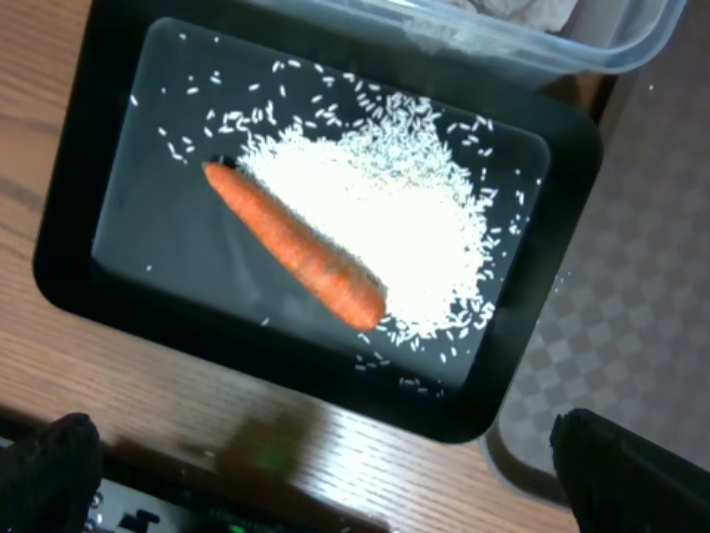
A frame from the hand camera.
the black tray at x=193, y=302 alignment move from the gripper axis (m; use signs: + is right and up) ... (-0.081, -0.081)
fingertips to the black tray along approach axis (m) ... 0.191
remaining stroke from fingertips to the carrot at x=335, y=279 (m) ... 0.164
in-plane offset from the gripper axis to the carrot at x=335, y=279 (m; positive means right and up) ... (+0.007, -0.050)
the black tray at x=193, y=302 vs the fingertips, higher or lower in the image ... higher
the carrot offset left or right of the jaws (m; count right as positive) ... +0.007
